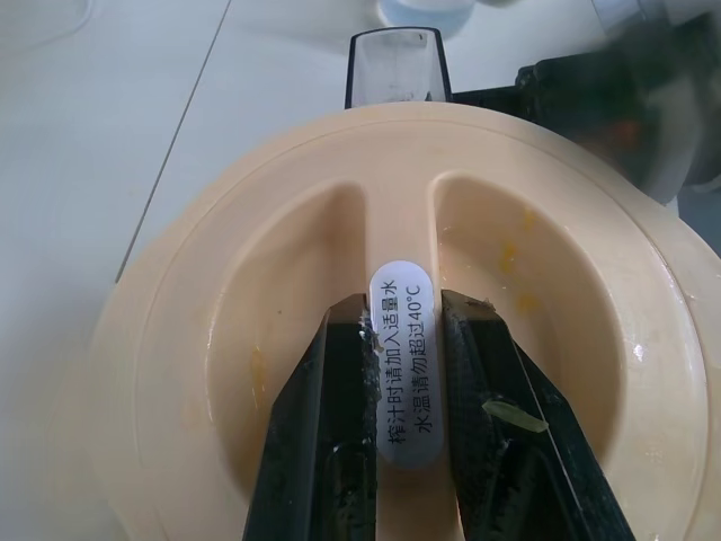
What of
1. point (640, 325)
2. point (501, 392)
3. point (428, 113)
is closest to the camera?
point (501, 392)

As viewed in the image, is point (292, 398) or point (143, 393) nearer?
point (292, 398)

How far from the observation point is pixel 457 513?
0.259 feet

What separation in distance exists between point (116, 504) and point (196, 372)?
0.030 meters

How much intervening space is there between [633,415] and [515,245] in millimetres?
46

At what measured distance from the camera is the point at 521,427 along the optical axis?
2.40 inches

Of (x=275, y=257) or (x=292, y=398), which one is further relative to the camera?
(x=275, y=257)

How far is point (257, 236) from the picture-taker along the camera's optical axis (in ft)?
0.351

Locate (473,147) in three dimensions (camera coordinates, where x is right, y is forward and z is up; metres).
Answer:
(0.030, 0.114, 0.032)

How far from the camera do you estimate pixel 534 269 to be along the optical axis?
111mm

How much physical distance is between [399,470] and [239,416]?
1.41 inches

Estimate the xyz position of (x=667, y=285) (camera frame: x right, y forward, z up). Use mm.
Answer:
(67, 94, -3)

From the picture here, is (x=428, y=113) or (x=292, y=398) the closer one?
(x=292, y=398)

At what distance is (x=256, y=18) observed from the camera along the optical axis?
1.184 ft

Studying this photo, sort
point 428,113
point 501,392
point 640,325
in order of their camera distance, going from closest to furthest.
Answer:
1. point 501,392
2. point 640,325
3. point 428,113

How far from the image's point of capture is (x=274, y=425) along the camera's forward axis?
0.065m

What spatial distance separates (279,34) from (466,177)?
12.19 inches

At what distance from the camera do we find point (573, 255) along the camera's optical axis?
0.336 feet

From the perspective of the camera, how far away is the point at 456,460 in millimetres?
76

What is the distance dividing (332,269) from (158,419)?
0.174 ft

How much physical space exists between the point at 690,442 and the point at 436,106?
0.098 metres

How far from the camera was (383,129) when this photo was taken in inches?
4.80

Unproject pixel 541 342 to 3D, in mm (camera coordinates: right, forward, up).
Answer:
(46, 111, -18)
